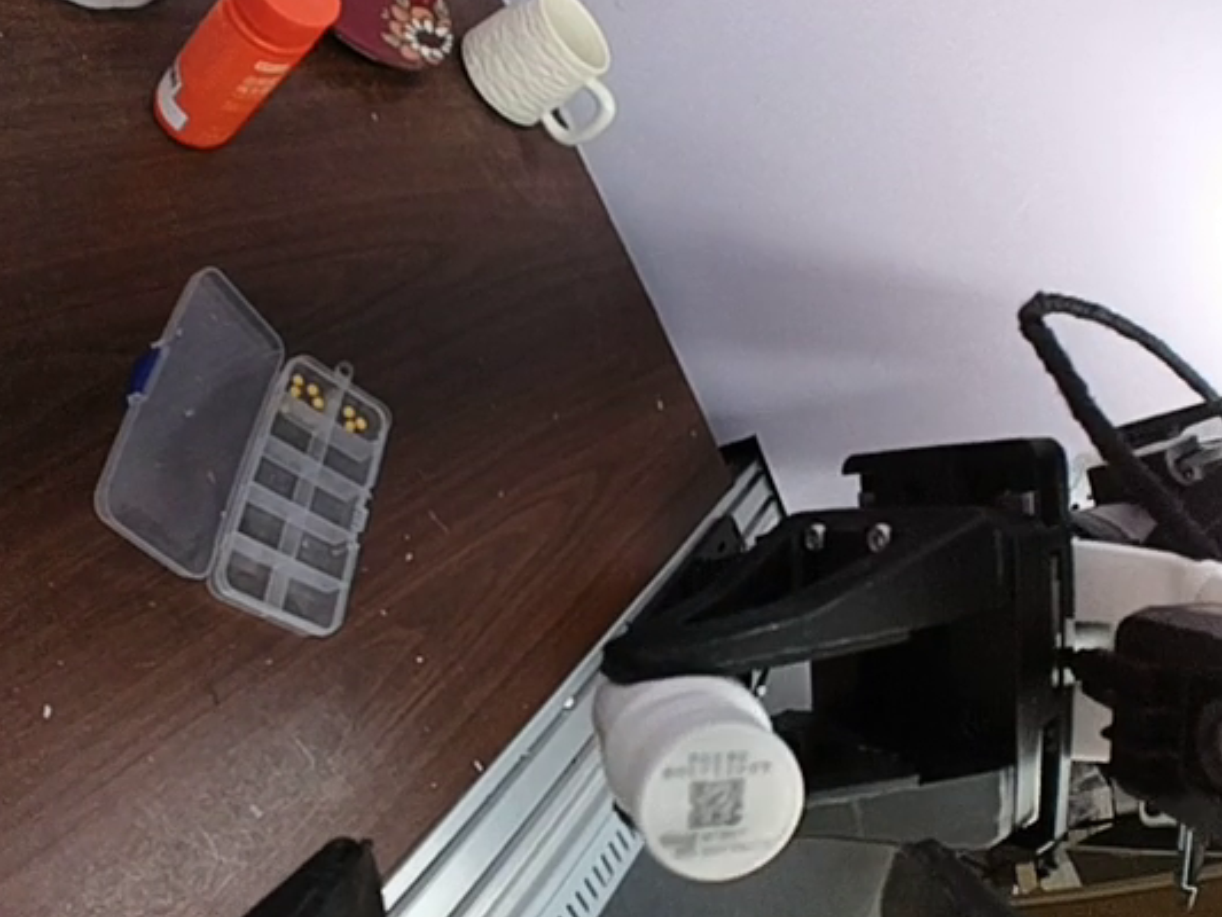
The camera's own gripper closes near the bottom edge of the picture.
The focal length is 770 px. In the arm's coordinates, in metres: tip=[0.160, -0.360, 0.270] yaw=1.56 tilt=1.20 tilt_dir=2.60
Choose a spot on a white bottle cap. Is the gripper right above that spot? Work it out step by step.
White bottle cap: at (695, 764)
Going straight down, the gripper lands at: (101, 823)
Offset right in the image ~ 0.007 m
Offset up in the image ~ 0.018 m
Image right, in the arm's axes = (cos(yaw), sin(yaw)) = (cos(1.56), sin(1.56)) = (0.011, 1.000)
Image up, in the arm's axes = (-sin(yaw), cos(yaw)) = (-1.000, 0.011)
Move = offset right * image right + offset up * image up = 0.007 * (0.011, 1.000) + 0.018 * (-1.000, 0.011) = (-0.018, 0.007) m
New position = tip + move = (0.160, -0.360) + (-0.018, 0.007) = (0.142, -0.353) m
Length of the move = sqrt((-0.018)**2 + 0.007**2) = 0.019 m
Lined up (within 0.02 m)? 0.019 < 0.02, so yes
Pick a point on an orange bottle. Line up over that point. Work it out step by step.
Orange bottle: at (283, 1)
Going straight down, the gripper lands at: (101, 823)
Offset right in the image ~ -0.078 m (measured parallel to the ground, though from here the point appears right of the landing spot)
Offset up in the image ~ 0.325 m
Image right, in the arm's axes = (cos(yaw), sin(yaw)) = (cos(1.56), sin(1.56)) = (0.011, 1.000)
Image up, in the arm's axes = (-sin(yaw), cos(yaw)) = (-1.000, 0.011)
Move = offset right * image right + offset up * image up = -0.078 * (0.011, 1.000) + 0.325 * (-1.000, 0.011) = (-0.326, -0.074) m
New position = tip + move = (0.160, -0.360) + (-0.326, -0.074) = (-0.166, -0.434) m
Length of the move = sqrt((-0.326)**2 + (-0.074)**2) = 0.334 m
Already lined up (within 0.02 m)? 0.334 >= 0.02, so no
